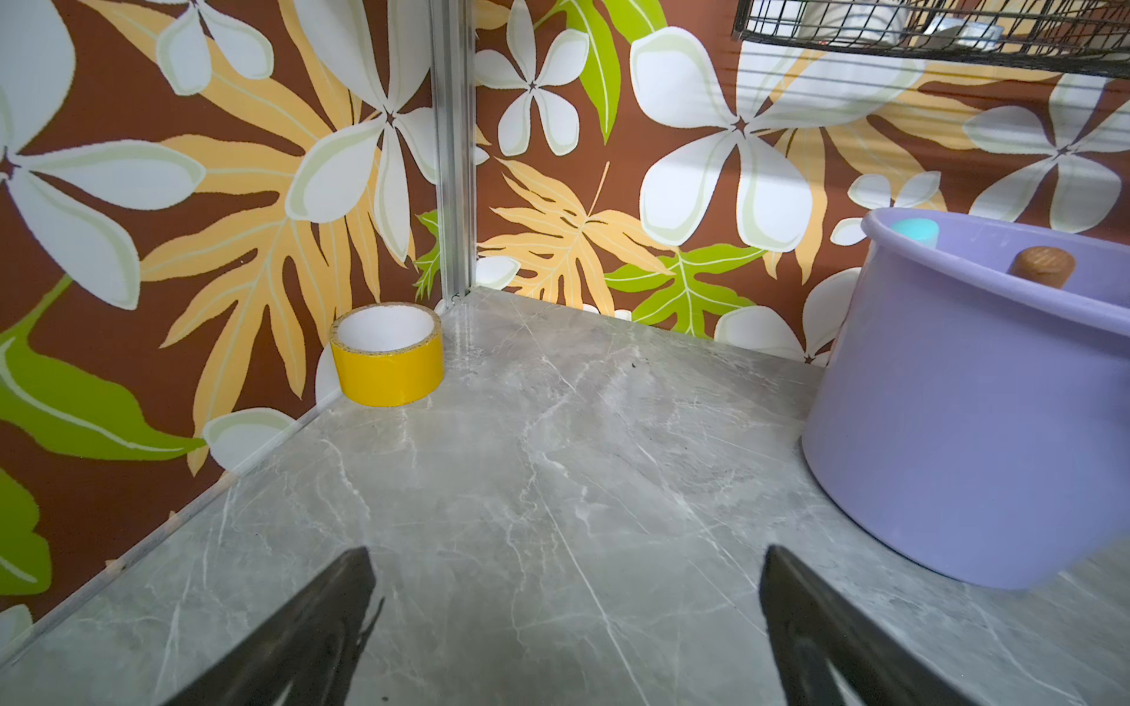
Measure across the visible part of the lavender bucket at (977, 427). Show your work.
True size ≈ 24.6 cm
Opposite edges: (950, 576), (1009, 223)
Size in pixels = √((1009 − 950)² + (576 − 223)²) = 358 px
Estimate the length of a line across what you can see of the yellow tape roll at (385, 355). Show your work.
True size ≈ 9.6 cm
Opposite edges: (382, 303), (392, 406)
Size in pixels = √((392 − 382)² + (406 − 303)²) = 103 px
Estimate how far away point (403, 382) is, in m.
0.326
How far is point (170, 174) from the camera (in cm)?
23.1
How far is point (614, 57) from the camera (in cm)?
41.4
